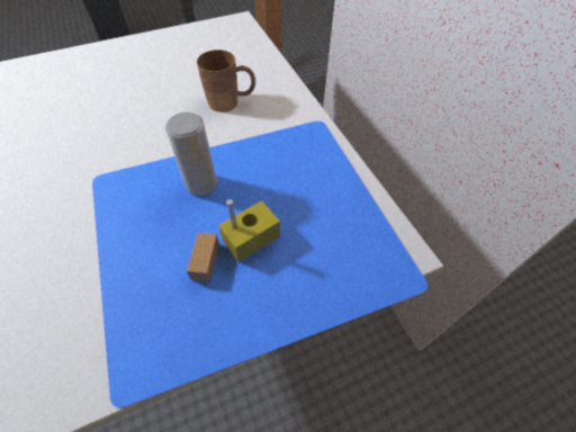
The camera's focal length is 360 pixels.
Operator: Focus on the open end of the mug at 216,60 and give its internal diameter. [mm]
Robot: 68
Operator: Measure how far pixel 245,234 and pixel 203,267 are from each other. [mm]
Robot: 72
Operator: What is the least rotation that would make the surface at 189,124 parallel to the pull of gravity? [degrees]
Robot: 90
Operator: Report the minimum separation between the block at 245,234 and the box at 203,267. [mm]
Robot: 6
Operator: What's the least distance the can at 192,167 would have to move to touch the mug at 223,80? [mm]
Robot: 158
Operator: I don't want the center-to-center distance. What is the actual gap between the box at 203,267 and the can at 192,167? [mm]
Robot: 87
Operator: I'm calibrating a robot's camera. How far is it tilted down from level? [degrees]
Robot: 55
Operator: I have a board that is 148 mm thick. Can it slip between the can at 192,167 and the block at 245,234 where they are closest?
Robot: No.
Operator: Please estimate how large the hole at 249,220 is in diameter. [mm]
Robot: 23
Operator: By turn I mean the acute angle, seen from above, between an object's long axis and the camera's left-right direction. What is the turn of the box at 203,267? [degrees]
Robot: 84
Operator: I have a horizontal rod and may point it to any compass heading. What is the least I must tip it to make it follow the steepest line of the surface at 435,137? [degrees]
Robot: 90
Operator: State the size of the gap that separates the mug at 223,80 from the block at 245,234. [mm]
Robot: 264
